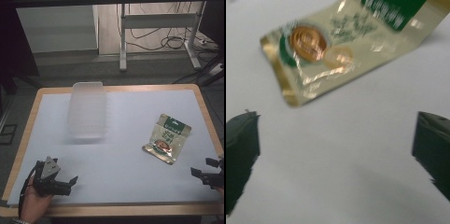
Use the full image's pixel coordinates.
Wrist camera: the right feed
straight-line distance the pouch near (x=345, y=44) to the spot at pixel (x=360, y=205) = 15.3 centimeters
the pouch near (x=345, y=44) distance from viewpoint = 21.3 centimeters
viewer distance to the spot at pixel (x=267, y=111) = 19.2 centimeters
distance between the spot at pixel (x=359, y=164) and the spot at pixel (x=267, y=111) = 10.1 centimeters
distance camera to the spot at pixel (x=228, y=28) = 29.1 centimeters
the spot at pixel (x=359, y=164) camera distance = 15.3 centimeters
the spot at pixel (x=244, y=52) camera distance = 25.0 centimeters
